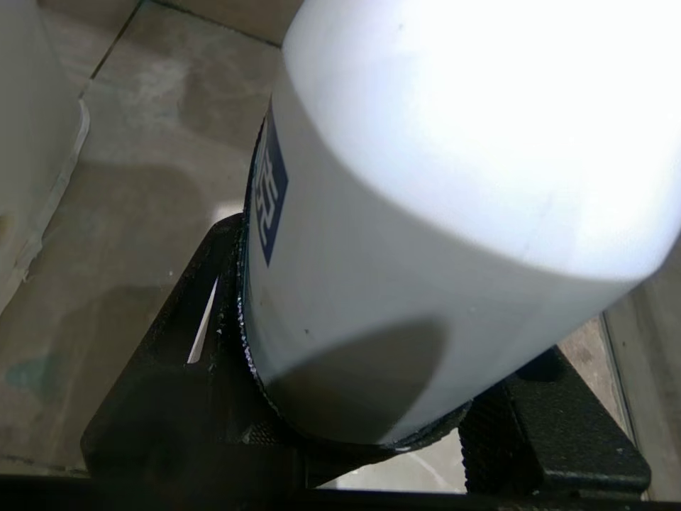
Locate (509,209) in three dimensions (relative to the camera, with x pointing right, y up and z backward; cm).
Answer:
(1.7, 0.5, -4.7)

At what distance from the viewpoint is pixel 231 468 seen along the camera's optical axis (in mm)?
63

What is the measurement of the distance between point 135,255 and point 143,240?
1.1 cm

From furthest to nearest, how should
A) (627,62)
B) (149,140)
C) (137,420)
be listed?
(149,140), (137,420), (627,62)

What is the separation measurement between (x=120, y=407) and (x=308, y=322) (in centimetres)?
3.3

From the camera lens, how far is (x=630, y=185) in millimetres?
49

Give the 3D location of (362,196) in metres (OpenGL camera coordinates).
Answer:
(0.002, 0.006, -0.049)

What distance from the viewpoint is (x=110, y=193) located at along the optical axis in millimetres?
279

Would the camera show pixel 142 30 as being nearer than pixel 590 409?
No

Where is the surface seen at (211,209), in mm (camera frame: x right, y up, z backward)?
(-87, 31, -297)

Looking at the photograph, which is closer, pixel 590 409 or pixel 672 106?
pixel 672 106

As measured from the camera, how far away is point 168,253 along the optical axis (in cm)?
27.3

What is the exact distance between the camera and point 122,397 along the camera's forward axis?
0.07 metres

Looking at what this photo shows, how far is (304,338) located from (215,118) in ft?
1.04

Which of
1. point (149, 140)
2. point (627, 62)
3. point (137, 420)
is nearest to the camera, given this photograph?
point (627, 62)

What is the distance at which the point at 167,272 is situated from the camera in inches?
10.49

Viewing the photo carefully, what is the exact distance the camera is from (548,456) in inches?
2.88

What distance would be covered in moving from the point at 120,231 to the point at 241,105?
0.15 meters

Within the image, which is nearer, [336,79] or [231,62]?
[336,79]

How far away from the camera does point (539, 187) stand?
47 millimetres

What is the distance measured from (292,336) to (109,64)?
35.3 centimetres

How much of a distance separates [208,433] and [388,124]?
54mm

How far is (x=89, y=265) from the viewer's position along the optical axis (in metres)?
0.25
